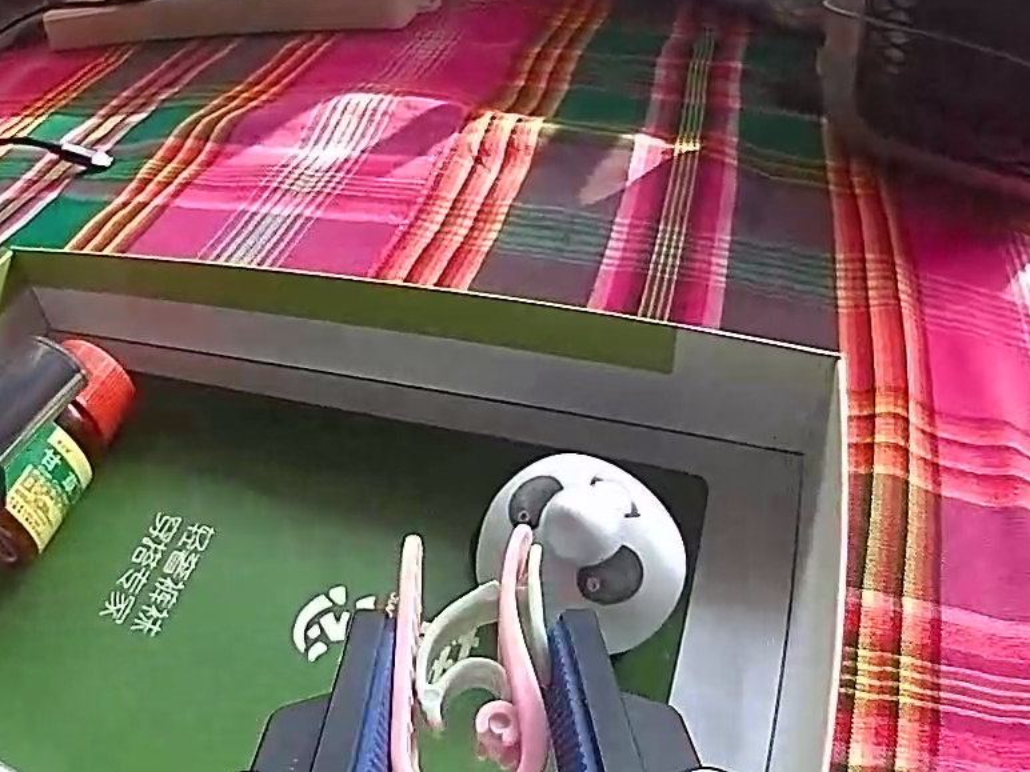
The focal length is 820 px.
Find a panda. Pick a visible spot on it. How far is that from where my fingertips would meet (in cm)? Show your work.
Where the fingertips would meet: at (471, 658), depth ≈ 12.9 cm
Panda: at (614, 550), depth ≈ 15.6 cm
Forward = object depth - fingertip depth = 15.6 - 12.9 = 2.7 cm
Right of the fingertips ≈ 2.8 cm
Down from the fingertips ≈ -1.4 cm
Total distance = √(forward² + right² + down²) = √(2.7² + 2.8² + (-1.4)²) = 4.1 cm
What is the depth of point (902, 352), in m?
0.217
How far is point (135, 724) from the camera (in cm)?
16.1
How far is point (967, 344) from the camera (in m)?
0.219
